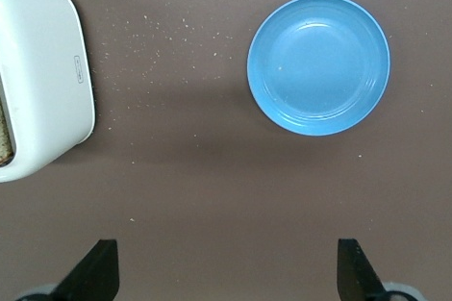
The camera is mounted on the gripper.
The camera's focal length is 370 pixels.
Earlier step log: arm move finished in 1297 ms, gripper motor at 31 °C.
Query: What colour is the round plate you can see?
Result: Blue
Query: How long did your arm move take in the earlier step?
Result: 1297 ms
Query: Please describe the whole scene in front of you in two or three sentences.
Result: A round blue plate sits on a brown surface near the top right, and part of a white appliance that looks like a toaster is at the left edge. Small pale crumbs are scattered on the surface between and around them. Two dark gripper fingers show at the bottom of the view.
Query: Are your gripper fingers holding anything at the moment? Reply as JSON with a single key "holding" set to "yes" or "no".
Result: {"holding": "no"}
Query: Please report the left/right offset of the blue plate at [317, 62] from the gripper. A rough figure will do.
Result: Right by 10 cm
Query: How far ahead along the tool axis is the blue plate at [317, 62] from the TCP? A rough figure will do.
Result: 38 cm
